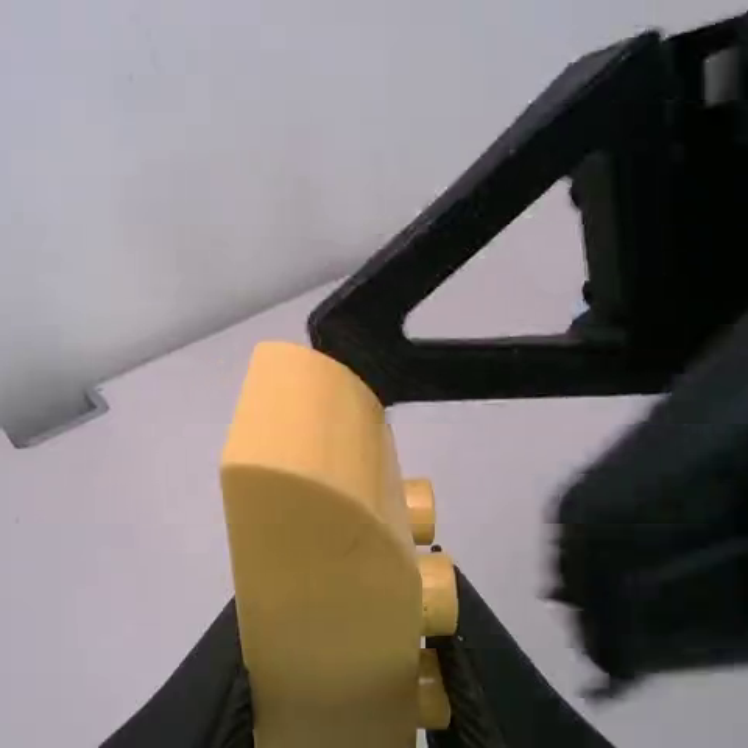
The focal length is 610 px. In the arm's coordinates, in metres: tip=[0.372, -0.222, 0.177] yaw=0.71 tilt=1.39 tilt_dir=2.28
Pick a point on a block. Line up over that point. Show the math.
Block: pixel (315, 547)
Spot straight below the gripper: (351, 600)
Gap right in the image ≈ -0.004 m
Gap up in the image ≈ -0.017 m (measured in the arm's xy plane; from this camera angle, the point appears above the landing spot)
Image right, in the arm's axes = (cos(yaw), sin(yaw)) = (cos(0.71), sin(0.71)) = (0.758, 0.652)
Image up, in the arm's axes = (-sin(yaw), cos(yaw)) = (-0.652, 0.758)
Move = gap right × image right + gap up × image up = -0.004 × (0.758, 0.652) + (-0.017) × (-0.652, 0.758) = (0.008, -0.015) m
New position = tip + move = (0.372, -0.222) + (0.008, -0.015) = (0.380, -0.237) m
Distance to move = √(0.008² + (-0.015)²) = 0.017 m
Already lined up (within 0.02 m)? 0.017 < 0.02, so yes
